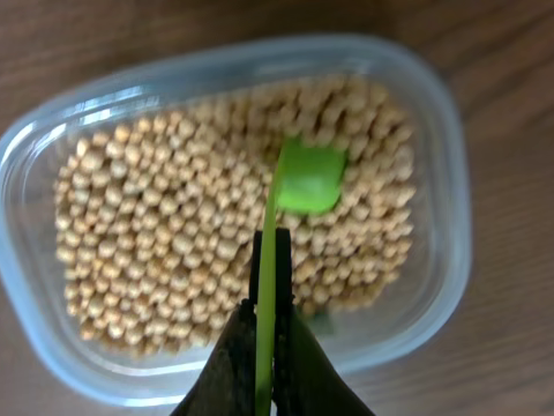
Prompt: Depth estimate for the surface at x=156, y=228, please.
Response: Close to 140 mm.

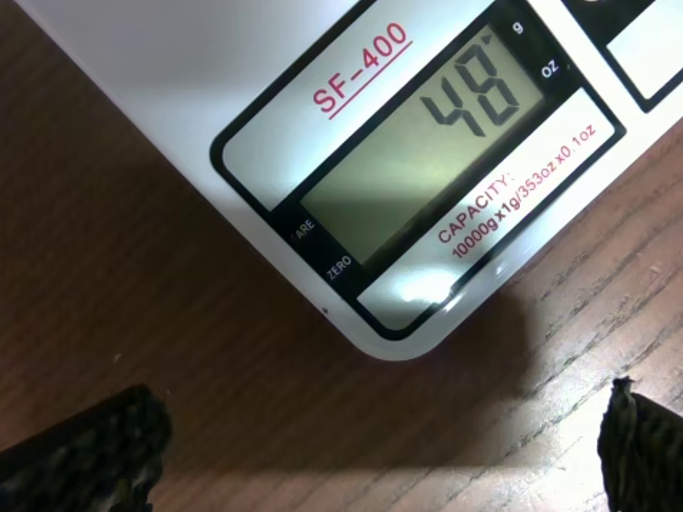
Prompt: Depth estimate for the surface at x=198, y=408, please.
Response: Close to 120 mm.

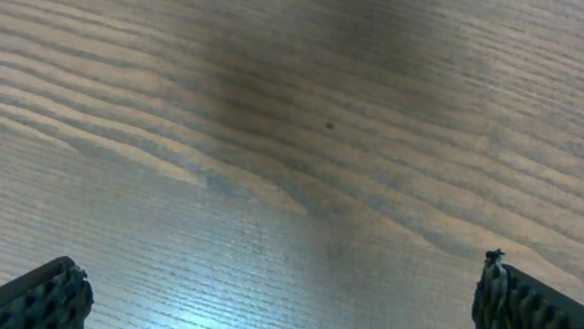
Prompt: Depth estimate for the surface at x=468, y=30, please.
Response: Close to 248 mm.

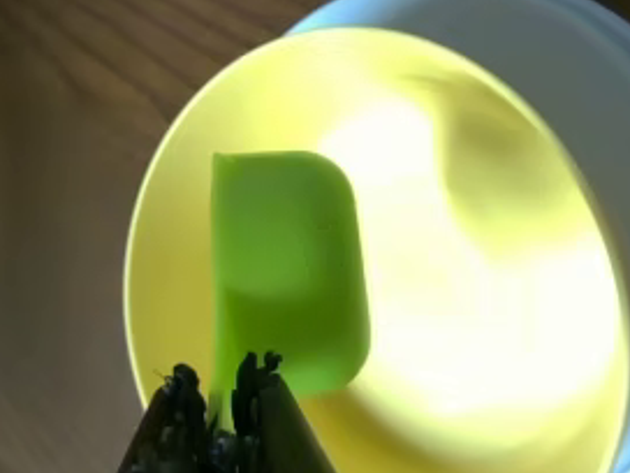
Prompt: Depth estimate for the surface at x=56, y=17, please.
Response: Close to 346 mm.

